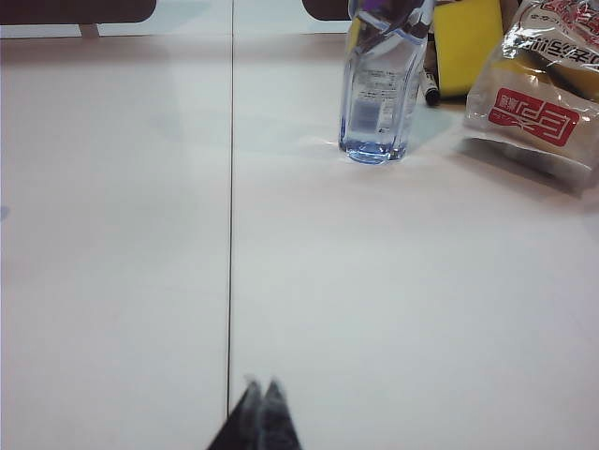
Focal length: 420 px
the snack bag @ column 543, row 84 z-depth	0.318 m
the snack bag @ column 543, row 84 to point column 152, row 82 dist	0.397 m
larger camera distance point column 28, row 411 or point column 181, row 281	Point column 181, row 281
